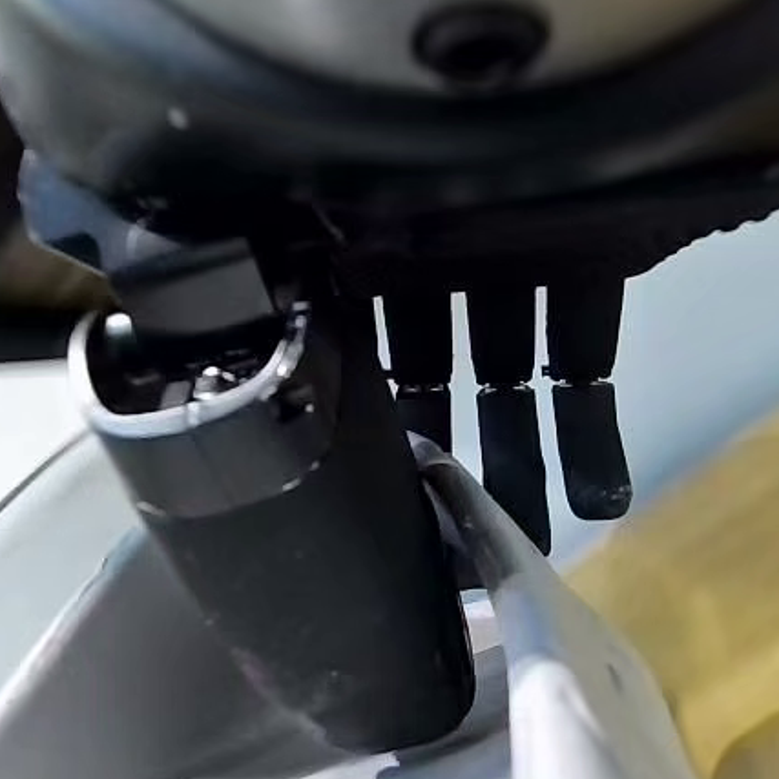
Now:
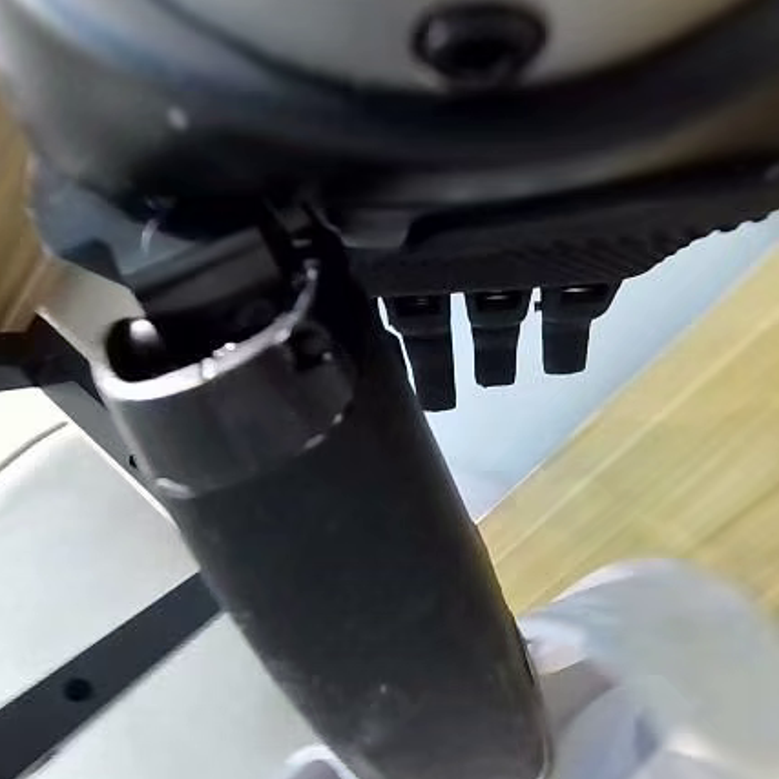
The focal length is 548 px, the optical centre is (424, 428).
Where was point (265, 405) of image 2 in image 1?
on the gripper
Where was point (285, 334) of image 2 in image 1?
moved
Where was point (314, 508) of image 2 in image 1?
on the gripper
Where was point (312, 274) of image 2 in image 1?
on the gripper
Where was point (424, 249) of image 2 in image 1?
on the gripper
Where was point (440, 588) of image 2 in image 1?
on the gripper
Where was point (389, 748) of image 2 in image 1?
on the gripper
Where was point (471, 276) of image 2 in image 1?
on the gripper
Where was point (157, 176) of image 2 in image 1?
on the gripper
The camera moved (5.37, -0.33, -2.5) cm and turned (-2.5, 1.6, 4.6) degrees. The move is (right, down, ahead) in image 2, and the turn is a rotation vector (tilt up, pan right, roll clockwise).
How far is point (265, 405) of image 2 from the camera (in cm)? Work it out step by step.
Match in image 1: it moves with the camera, so can't triangulate
Depth by eye ≈ 5.6 cm
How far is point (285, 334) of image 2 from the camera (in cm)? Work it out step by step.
Match in image 1: it moved, so can't triangulate
Depth by eye ≈ 5.4 cm
